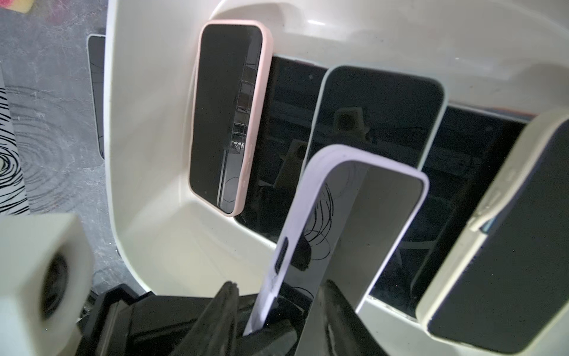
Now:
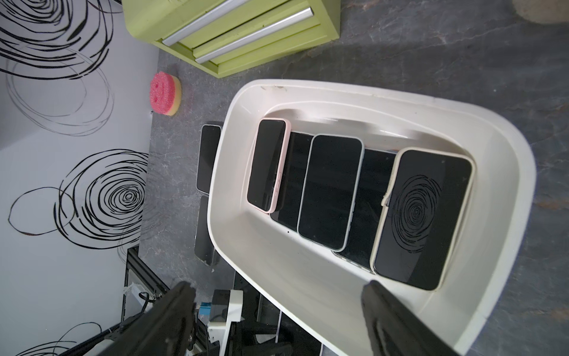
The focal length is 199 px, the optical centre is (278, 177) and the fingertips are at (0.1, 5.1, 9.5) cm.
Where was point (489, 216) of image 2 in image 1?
out of view
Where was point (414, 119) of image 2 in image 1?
out of view
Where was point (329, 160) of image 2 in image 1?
[360, 123]
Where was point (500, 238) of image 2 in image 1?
out of view
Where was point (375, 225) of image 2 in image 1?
[434, 250]
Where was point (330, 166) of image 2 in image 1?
[361, 136]
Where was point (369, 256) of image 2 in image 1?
[415, 301]
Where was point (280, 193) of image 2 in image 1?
[252, 179]
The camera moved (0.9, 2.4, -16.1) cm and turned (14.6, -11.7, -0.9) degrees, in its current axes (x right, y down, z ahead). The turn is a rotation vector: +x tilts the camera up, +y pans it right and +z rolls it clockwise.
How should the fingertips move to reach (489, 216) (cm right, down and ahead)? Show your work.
In image 1: out of view, so can't triangulate
Depth ≈ 18.4 cm
Right of the camera ≈ 19.5 cm
Down from the camera ≈ 3.4 cm
From the fingertips = (right, down, depth) − fingertips = (19.5, 3.4, 18.4) − (0.1, 5.1, 9.5) = (19.4, -1.7, 8.9) cm
Would the fingertips close on that exact spot? no
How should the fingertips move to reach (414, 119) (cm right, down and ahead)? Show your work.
In image 1: out of view, so can't triangulate
Depth ≈ 22.6 cm
Right of the camera ≈ 15.5 cm
Down from the camera ≈ -6.2 cm
From the fingertips = (right, down, depth) − fingertips = (15.5, -6.2, 22.6) − (0.1, 5.1, 9.5) = (15.4, -11.3, 13.1) cm
Would the fingertips close on that exact spot? no
